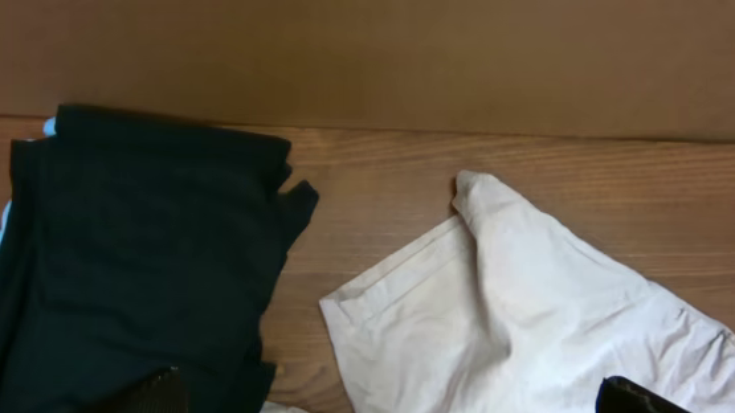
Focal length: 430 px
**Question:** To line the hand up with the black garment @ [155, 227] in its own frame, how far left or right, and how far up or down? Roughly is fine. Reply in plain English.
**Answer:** You'd move 23 cm to the left and 10 cm down.

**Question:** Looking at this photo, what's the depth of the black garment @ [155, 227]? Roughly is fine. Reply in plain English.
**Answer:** Roughly 41 cm.

